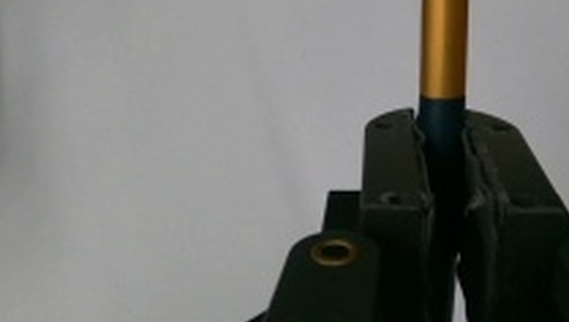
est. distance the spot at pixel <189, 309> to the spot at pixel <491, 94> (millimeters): 164
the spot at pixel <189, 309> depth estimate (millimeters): 265
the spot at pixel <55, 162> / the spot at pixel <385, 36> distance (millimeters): 175
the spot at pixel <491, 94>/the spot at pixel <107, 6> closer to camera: spot at pixel <491, 94>
